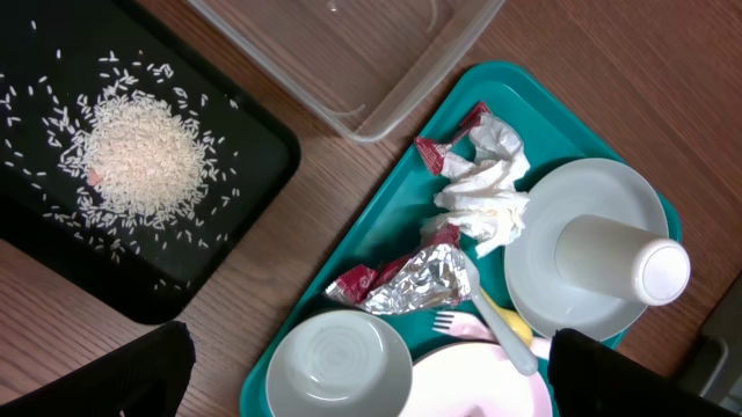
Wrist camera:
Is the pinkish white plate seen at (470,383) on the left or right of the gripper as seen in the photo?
Right!

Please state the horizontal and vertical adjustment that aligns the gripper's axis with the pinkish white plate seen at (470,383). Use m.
You'd move 0.097 metres to the right and 0.247 metres down.

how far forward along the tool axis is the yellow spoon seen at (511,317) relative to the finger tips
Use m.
0.208 metres from the fingertips.

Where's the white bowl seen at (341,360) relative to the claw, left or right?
For the white bowl seen at (341,360), it's left.

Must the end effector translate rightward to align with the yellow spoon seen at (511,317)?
yes

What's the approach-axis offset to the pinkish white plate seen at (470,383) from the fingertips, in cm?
Estimated 18.7 centimetres.

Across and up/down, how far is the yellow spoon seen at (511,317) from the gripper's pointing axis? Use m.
Aligning the claw with the yellow spoon seen at (511,317) in the tool frame takes 0.134 metres to the right and 0.180 metres down.

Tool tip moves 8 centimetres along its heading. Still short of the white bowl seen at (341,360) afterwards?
yes

